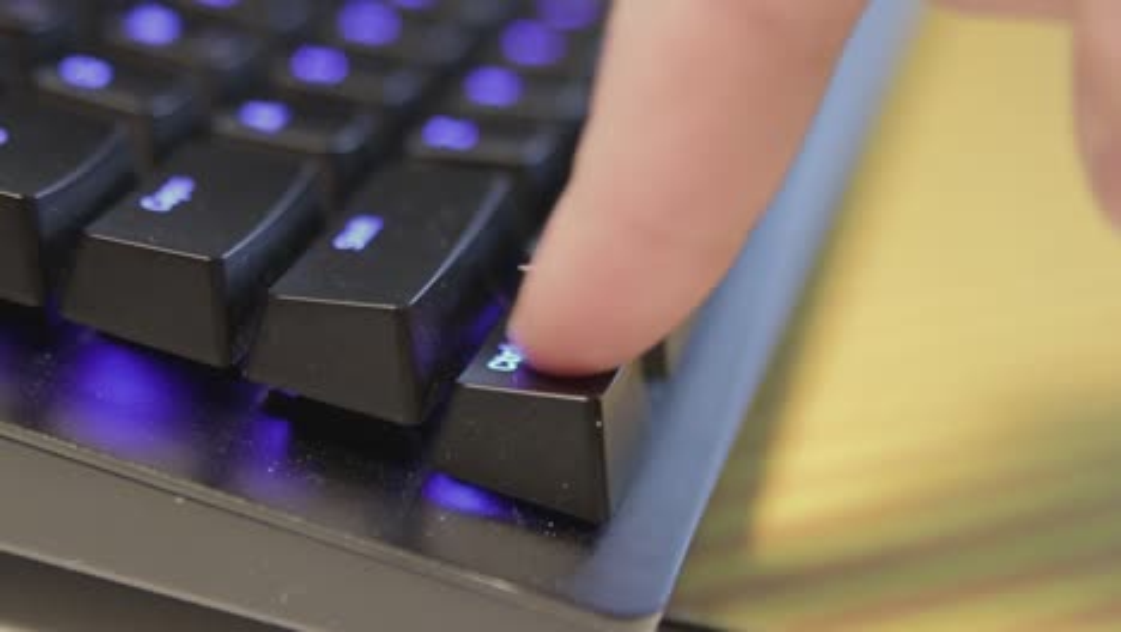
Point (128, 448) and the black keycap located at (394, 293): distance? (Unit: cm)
2.3 cm

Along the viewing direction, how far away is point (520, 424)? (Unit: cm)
17.0 cm

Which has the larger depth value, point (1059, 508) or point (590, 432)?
Point (1059, 508)

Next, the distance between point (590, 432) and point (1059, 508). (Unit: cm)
5.1 cm

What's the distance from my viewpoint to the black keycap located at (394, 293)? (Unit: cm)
17.4 cm

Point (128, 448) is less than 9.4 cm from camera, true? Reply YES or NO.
NO

